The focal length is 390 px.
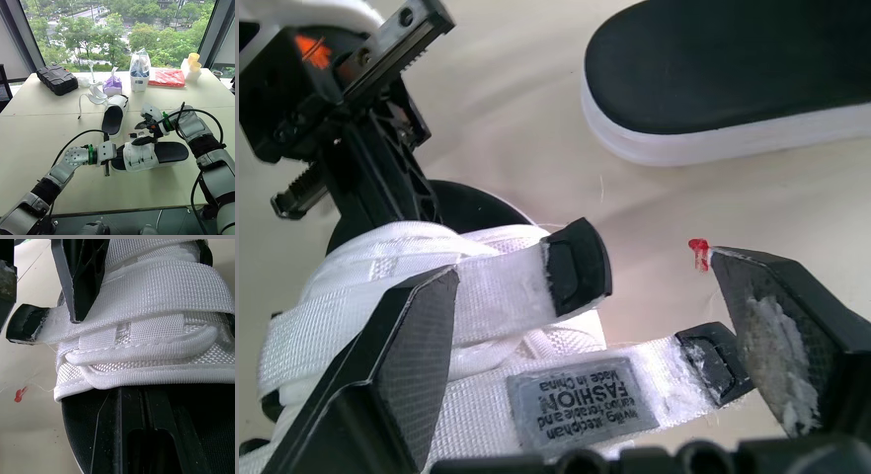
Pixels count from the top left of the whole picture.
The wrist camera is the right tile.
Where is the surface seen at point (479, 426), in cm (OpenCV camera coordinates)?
(-1.8, 4.3, 8.7)

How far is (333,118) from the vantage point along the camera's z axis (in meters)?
0.12

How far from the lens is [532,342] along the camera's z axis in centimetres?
10.4

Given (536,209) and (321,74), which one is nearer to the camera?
(321,74)

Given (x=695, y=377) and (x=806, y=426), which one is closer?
(x=806, y=426)

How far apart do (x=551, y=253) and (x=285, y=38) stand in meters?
0.10

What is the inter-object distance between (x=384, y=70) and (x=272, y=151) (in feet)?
0.15

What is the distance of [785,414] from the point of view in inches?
2.82

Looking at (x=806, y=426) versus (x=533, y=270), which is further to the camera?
(x=533, y=270)

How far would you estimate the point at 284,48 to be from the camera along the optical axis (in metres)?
0.12

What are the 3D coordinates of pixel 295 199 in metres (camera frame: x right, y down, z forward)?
(-0.107, -0.016, 0.156)

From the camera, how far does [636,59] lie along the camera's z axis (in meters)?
0.16

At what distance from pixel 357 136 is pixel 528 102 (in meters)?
0.09

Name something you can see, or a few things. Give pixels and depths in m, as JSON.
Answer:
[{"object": "labelled strap", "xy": [579, 395], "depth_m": 0.094}, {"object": "black-tipped strap", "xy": [571, 267], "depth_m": 0.103}]

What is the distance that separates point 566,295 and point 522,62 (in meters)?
0.15

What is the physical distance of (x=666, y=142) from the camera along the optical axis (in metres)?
0.15

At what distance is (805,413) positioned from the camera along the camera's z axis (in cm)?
6.6

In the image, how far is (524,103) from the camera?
7.83 inches
